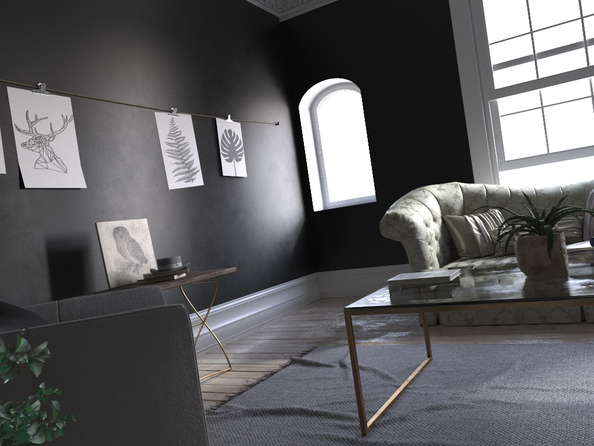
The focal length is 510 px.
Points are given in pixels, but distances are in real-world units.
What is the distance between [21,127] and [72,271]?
0.98 m

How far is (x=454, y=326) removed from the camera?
398cm

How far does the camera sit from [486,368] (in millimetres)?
2855

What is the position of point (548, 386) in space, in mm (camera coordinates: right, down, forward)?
(1207, 734, 2468)

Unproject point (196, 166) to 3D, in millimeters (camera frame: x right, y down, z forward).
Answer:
(-915, -611, 4701)

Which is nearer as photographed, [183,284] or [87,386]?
[87,386]

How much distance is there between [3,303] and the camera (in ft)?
5.45

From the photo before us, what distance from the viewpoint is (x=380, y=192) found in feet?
19.5

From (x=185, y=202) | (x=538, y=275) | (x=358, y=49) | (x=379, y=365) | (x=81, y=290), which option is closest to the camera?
(x=538, y=275)

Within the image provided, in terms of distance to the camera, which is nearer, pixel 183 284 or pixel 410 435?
pixel 410 435

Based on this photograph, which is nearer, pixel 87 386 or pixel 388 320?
pixel 87 386

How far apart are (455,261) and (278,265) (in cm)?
204

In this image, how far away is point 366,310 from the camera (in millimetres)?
2169

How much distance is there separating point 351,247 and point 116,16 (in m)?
3.51

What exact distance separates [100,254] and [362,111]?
3812mm

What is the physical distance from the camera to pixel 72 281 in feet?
11.3

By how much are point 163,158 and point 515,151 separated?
3.43 meters

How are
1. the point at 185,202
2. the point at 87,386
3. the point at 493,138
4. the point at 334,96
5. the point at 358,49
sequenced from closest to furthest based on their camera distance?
the point at 87,386 → the point at 185,202 → the point at 493,138 → the point at 358,49 → the point at 334,96

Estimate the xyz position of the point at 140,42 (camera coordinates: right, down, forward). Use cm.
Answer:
(-130, -159, 427)

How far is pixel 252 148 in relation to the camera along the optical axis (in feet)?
18.1

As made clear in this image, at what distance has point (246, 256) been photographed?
17.1ft

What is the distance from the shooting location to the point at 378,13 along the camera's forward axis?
5765mm

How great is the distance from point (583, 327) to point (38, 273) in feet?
11.7
